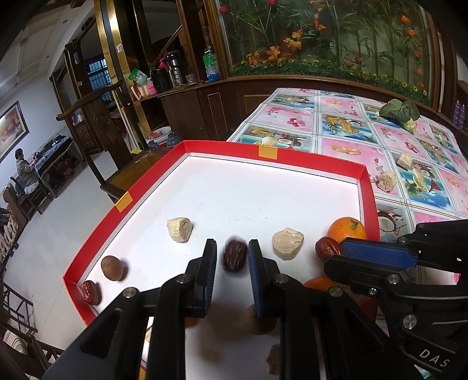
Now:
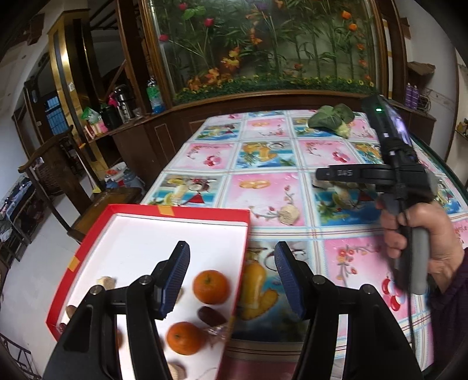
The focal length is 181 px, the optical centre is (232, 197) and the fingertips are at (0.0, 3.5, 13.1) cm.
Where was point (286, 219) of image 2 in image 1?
[386, 185]
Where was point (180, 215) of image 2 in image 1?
[284, 160]
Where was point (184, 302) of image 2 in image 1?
[302, 257]
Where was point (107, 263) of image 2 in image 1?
[175, 204]
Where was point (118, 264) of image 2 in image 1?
[196, 205]
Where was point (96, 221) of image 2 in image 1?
[159, 160]
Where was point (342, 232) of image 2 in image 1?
[425, 209]
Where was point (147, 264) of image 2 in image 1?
[241, 209]
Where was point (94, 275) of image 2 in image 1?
[155, 217]
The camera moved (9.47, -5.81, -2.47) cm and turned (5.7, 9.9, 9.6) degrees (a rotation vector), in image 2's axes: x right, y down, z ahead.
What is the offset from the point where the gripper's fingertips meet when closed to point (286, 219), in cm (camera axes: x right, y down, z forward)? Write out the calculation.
Same point in image 1: (386, 185)
Lens distortion: too large to triangulate
Depth by eye ≈ 23.5 cm
Right of the camera ≈ 7.3 cm
Down from the camera ≈ 3.0 cm
From the fingertips = (right, down, depth) − fingertips = (7.3, 3.0, 23.5) − (0.0, 3.5, 13.1) = (7.3, -0.5, 10.4) cm
Between the fingers? no
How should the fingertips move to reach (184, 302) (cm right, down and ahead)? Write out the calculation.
Same point in image 1: (302, 257)
Lens distortion: too large to triangulate
Depth by eye ≈ 16.4 cm
Right of the camera ≈ -5.1 cm
Down from the camera ≈ 11.2 cm
From the fingertips = (right, down, depth) − fingertips = (-5.1, 11.2, 16.4) − (0.0, 3.5, 13.1) = (-5.1, 7.7, 3.3) cm
Between the fingers? no
